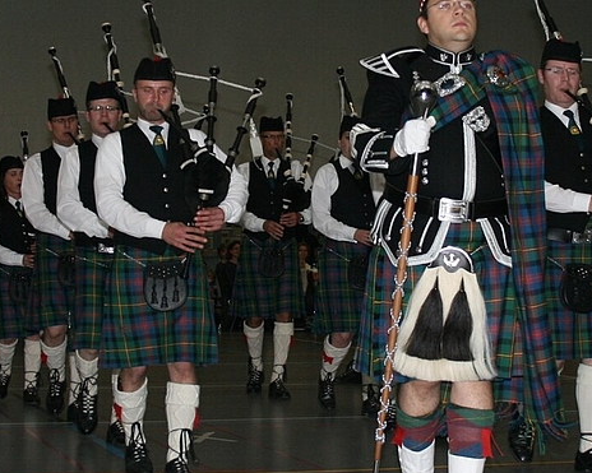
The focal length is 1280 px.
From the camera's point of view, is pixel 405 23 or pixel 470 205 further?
pixel 405 23

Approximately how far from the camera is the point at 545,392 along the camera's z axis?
143 inches

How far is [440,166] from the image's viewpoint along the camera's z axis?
3.59 meters

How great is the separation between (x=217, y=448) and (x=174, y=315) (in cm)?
104

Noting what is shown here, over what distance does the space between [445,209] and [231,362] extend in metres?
6.68

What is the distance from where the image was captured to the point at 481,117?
3599 mm

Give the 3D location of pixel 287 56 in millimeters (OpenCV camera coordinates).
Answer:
(-109, -2381, 16994)

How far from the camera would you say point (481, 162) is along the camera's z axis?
11.9 ft

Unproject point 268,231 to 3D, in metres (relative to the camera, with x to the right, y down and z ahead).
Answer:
(-0.16, -0.03, 7.62)

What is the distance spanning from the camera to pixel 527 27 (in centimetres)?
1797

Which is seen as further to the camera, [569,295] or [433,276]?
[569,295]

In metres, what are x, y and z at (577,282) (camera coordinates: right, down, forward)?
(1.02, 0.17, 4.64)

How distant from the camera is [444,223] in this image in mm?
3559

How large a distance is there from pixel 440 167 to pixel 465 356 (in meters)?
0.54

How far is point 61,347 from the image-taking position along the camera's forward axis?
6622mm

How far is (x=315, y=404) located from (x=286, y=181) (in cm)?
150

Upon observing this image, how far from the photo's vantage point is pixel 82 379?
19.0ft

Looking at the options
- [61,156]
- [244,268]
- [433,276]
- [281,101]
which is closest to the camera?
[433,276]

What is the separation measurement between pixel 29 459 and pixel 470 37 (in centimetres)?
246

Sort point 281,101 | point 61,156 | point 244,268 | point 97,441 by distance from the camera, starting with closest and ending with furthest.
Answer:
1. point 97,441
2. point 61,156
3. point 244,268
4. point 281,101

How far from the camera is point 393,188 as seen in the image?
3.72 meters

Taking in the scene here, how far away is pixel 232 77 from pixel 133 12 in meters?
1.52

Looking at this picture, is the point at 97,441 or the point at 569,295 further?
the point at 97,441
